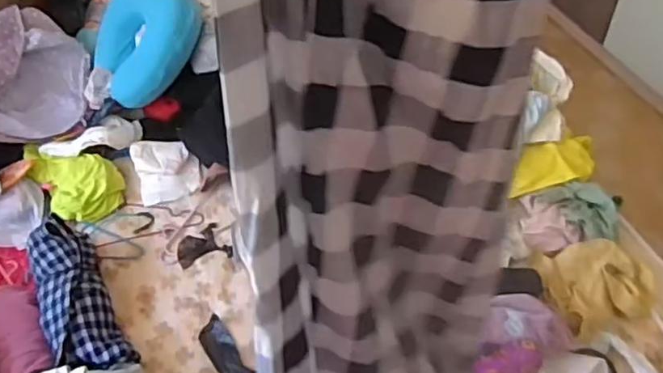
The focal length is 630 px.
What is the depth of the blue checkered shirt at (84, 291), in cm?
103.7
